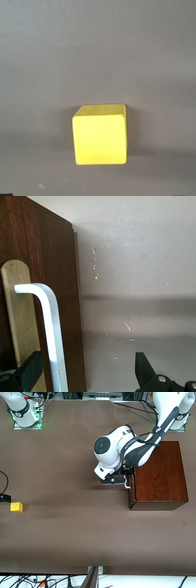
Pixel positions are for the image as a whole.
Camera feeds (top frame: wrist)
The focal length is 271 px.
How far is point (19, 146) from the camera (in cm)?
31.7
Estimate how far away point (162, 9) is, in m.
0.274
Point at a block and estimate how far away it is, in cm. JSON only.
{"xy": [100, 134], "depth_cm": 25.6}
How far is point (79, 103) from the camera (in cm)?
30.2
